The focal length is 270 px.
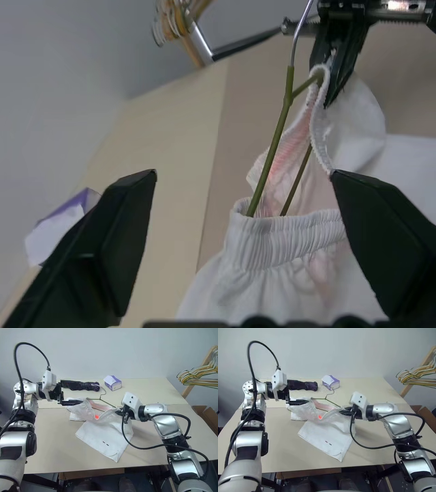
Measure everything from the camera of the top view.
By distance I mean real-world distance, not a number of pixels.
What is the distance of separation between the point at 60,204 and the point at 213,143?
39.3 cm

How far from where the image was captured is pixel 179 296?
1.052 feet

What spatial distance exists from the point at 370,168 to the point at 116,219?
0.30 m

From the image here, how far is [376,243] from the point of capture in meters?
0.08

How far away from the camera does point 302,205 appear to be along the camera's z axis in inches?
11.99

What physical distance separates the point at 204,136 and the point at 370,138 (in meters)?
0.30

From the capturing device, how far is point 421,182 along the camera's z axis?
10.48 inches

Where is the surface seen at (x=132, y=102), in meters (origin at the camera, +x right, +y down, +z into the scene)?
(-0.283, -0.207, 0.889)

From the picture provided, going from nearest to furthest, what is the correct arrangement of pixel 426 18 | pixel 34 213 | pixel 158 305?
pixel 426 18, pixel 158 305, pixel 34 213

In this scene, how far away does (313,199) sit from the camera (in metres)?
0.30

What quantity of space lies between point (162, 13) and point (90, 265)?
0.74m

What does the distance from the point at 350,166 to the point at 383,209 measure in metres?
0.25

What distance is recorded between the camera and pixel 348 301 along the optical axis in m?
0.23

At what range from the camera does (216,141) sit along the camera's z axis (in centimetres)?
50.2

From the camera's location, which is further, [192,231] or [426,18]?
[192,231]

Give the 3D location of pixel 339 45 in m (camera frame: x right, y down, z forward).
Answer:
(0.111, -0.110, 0.245)

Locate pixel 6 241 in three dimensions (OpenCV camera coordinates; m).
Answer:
(-0.395, 0.145, 0.494)

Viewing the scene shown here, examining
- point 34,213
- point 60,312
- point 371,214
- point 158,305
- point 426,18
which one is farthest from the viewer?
point 34,213

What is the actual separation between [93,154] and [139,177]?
0.71 meters

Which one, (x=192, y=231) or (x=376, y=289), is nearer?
(x=376, y=289)

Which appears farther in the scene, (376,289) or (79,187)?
(79,187)

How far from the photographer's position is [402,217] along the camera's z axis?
68 mm

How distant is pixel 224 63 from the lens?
29.59 inches
